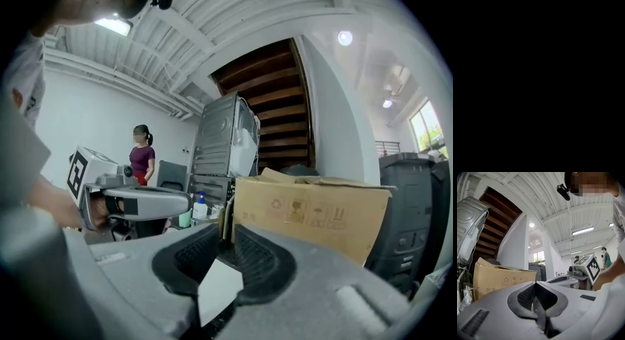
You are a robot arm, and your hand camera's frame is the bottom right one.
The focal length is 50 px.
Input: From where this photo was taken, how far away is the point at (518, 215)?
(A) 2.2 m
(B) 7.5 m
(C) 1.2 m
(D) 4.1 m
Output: C
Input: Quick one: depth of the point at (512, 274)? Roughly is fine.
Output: 0.3 m.
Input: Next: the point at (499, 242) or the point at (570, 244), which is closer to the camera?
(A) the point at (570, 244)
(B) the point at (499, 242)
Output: B
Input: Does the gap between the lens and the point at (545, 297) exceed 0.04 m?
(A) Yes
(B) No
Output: A
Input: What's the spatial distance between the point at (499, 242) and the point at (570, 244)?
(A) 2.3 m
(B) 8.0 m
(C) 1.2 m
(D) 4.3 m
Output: D
